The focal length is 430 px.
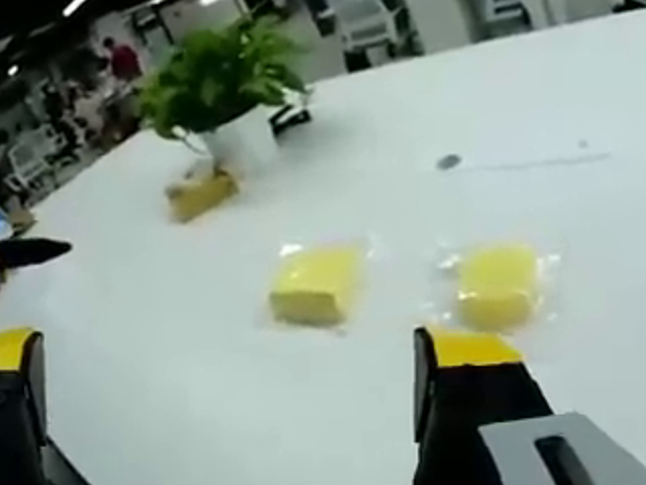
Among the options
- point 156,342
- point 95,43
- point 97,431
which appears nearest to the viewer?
point 97,431

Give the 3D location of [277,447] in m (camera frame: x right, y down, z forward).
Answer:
(-0.030, 0.186, 0.352)

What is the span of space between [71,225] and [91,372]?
2.512 ft

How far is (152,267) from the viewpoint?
2.342 ft

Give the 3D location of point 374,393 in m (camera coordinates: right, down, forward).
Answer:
(0.051, 0.136, 0.370)

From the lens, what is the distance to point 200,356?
1.595 feet

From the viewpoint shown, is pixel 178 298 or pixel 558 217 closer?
pixel 558 217

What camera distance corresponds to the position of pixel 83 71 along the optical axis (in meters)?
4.767

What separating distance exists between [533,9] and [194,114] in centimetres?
256.0

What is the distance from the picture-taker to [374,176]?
0.688m

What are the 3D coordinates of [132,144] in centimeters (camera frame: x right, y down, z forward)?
(-87.3, -43.7, 178.6)

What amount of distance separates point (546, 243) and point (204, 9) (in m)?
5.834

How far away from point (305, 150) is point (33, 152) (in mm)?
5555

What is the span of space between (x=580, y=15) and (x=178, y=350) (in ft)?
10.110

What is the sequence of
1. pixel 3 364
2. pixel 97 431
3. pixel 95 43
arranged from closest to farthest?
pixel 3 364, pixel 97 431, pixel 95 43

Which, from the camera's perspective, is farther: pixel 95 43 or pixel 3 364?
pixel 95 43

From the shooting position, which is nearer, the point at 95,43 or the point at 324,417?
the point at 324,417

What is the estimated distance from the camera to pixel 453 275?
447 mm

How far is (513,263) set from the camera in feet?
1.215

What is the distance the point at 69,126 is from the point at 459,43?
4962mm

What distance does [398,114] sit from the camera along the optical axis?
0.857 metres

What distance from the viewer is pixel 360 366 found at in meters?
0.401

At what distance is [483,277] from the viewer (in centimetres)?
37.6
